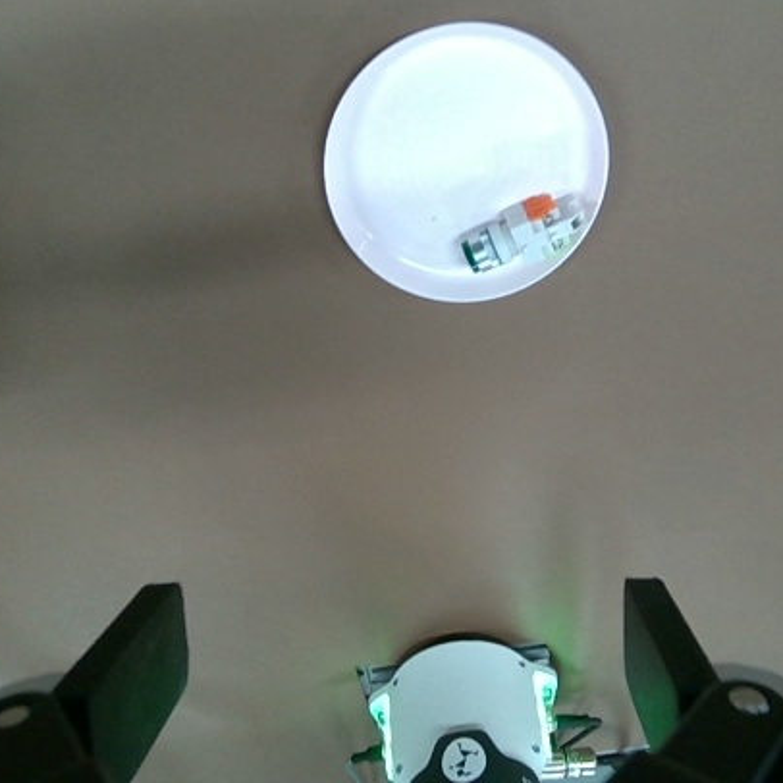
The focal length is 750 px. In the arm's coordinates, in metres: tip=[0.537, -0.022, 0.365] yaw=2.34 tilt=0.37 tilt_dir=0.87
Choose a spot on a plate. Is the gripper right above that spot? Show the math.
Plate: pixel (421, 128)
Spot straight below the gripper: (406, 154)
Gap right in the picture ≈ 0.010 m
Gap up in the picture ≈ 0.018 m
Picture right, in the arm's axes = (cos(yaw), sin(yaw)) = (cos(2.34), sin(2.34)) = (-0.696, 0.718)
Picture up, in the arm's axes = (-sin(yaw), cos(yaw)) = (-0.718, -0.696)
Move = gap right · picture right + gap up · picture up = 0.010 · (-0.696, 0.718) + 0.018 · (-0.718, -0.696) = (-0.020, -0.005) m
Goal = tip + move = (0.537, -0.022) + (-0.020, -0.005) = (0.517, -0.027) m
Length of the move = √((-0.020)² + (-0.005)²) = 0.021 m
Lined up (within 0.02 m)? 0.021 ≥ 0.02, so no
